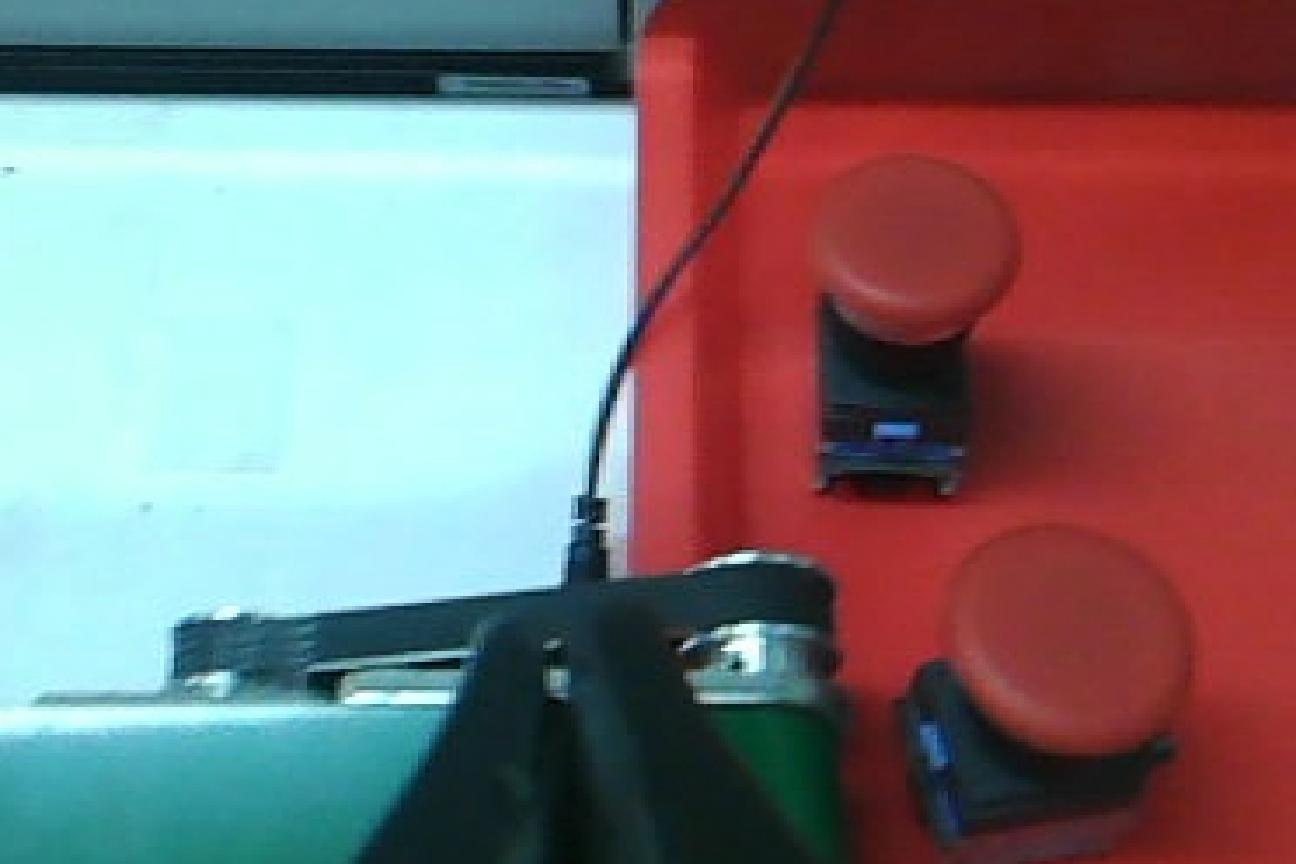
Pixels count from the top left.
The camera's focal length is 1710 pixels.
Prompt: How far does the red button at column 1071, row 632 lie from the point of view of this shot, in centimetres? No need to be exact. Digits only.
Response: 26

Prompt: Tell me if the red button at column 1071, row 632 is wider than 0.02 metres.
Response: yes

